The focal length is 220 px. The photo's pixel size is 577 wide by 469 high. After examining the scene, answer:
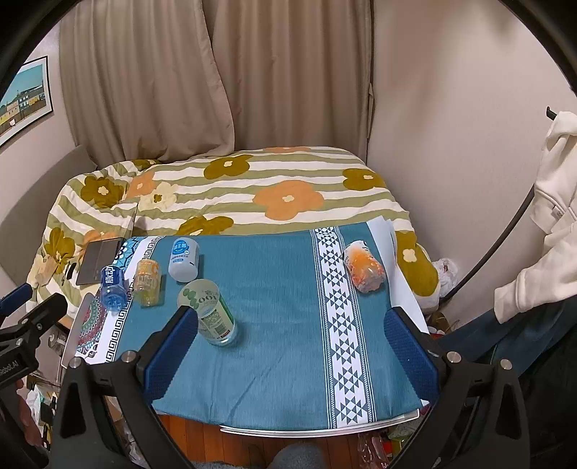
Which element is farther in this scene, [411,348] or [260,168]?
[260,168]

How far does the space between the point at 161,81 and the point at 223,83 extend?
1.395 feet

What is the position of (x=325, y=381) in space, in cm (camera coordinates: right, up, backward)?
(5.4, -20.3, -28.3)

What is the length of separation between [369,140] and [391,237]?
3.843 ft

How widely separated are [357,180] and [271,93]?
0.815 m

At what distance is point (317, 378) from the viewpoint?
11.32 inches

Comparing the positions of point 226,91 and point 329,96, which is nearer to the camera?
point 226,91

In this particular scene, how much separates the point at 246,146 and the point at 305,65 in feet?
2.281

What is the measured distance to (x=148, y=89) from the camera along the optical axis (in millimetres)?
960

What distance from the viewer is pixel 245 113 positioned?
124.4 cm

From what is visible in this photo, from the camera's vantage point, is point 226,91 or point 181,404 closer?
point 181,404

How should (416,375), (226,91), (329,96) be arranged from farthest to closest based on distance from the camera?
(329,96)
(226,91)
(416,375)

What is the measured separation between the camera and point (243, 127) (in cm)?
131.0

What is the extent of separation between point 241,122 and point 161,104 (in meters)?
0.573

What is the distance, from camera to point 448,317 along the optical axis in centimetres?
73.2

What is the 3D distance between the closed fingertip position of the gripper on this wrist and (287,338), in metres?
0.238

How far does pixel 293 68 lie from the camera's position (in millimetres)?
1042

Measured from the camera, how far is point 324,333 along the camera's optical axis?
34.2cm

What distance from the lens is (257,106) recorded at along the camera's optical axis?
47.59 inches

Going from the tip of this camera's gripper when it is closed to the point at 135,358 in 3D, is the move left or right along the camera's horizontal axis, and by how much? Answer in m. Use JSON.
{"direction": "left", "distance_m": 0.060}

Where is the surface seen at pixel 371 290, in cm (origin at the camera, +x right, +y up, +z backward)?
(15.5, -8.4, -39.3)

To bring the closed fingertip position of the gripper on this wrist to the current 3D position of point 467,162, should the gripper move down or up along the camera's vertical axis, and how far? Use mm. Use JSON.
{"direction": "up", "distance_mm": 338}

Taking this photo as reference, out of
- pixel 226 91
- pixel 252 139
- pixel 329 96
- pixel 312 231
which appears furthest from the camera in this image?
pixel 252 139

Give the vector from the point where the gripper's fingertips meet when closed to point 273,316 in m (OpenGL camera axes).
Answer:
(-0.029, -0.085, -0.237)

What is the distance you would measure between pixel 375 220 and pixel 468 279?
32.7cm

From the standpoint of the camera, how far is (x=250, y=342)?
333mm

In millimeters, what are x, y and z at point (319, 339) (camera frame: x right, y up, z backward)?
(48, -151, -334)
